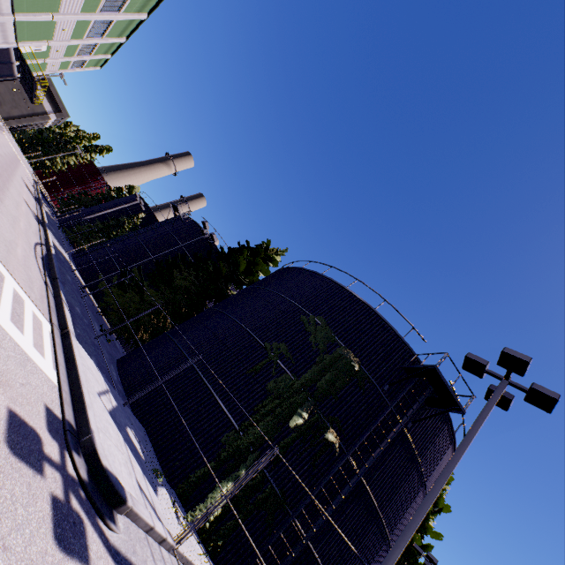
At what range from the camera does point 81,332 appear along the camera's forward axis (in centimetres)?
1138

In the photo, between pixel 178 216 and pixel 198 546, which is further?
pixel 178 216

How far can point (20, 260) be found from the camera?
8758 mm

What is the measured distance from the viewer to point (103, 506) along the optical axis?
463cm

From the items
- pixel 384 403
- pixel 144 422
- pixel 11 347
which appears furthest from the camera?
pixel 384 403

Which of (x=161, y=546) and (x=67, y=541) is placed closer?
(x=67, y=541)

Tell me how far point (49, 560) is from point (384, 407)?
12863mm

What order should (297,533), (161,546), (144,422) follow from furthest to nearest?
1. (144,422)
2. (297,533)
3. (161,546)

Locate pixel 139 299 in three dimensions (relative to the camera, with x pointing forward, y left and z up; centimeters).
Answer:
(1975, 1003, -120)

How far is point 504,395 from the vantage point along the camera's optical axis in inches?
362

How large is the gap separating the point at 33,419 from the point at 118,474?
211 centimetres

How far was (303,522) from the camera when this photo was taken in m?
10.5

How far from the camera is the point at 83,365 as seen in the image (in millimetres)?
7531

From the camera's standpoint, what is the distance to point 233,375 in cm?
1270

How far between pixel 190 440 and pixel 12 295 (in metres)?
7.75

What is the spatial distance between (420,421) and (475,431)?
673 centimetres

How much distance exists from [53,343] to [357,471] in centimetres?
1159

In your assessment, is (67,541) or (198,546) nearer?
(67,541)

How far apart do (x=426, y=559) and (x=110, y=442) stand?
2507 centimetres

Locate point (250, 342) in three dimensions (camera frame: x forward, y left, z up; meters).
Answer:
(14.09, 1.61, -2.97)

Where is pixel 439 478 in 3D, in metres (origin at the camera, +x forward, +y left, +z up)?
(7.07, -3.92, -4.92)

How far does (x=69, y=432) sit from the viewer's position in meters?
4.96

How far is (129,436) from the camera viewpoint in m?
7.99
